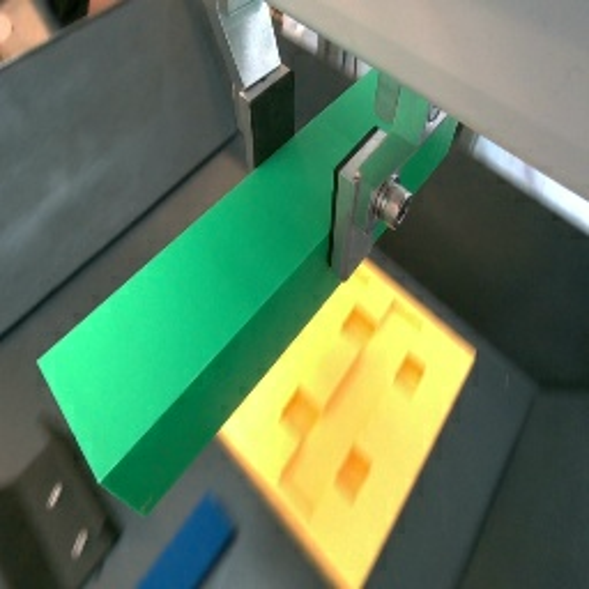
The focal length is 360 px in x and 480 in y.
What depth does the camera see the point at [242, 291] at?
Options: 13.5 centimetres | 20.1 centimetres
13.5 centimetres
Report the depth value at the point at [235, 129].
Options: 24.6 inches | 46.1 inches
24.6 inches
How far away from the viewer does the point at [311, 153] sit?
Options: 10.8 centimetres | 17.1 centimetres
17.1 centimetres
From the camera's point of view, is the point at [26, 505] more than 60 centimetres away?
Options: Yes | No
No
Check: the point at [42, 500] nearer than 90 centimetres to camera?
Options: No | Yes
Yes
